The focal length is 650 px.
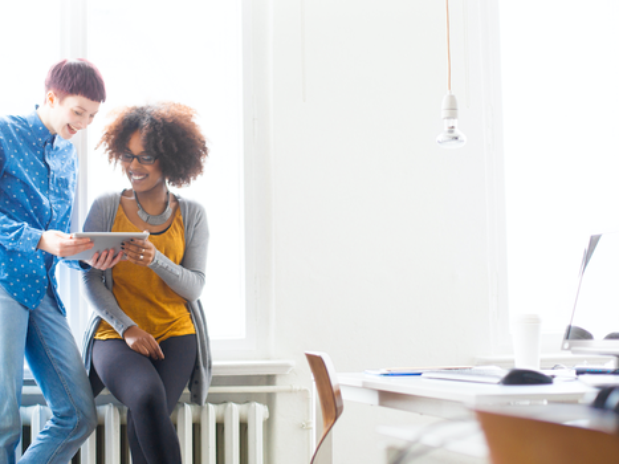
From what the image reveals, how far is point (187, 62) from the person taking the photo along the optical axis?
8.64 ft

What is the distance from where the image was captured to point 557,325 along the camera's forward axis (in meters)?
2.97

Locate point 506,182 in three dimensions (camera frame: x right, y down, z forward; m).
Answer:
(0.87, -0.22, 2.95)

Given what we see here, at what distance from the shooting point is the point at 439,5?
112 inches

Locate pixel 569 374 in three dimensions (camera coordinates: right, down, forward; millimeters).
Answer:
(580, 320, 1512)

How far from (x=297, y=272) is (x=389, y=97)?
2.74ft

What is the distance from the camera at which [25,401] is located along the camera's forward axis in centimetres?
227

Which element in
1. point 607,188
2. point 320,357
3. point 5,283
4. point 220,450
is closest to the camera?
point 320,357

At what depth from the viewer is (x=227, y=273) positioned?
103 inches

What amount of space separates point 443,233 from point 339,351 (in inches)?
26.1

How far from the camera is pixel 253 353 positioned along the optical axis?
8.44ft

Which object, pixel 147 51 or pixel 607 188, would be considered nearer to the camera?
pixel 147 51

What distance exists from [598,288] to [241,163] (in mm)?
1455

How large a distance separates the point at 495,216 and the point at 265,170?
103 centimetres

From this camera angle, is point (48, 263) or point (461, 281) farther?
point (461, 281)

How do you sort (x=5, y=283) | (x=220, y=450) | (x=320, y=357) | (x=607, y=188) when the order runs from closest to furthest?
(x=320, y=357)
(x=5, y=283)
(x=220, y=450)
(x=607, y=188)

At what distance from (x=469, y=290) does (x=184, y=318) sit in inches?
48.4

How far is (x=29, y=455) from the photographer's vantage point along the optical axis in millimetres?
1922

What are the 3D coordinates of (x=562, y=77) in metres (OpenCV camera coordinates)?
(1.15, -0.71, 3.09)

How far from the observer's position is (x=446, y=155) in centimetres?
280

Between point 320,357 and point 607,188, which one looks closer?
point 320,357

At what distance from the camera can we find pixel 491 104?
290cm

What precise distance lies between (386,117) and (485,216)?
602mm
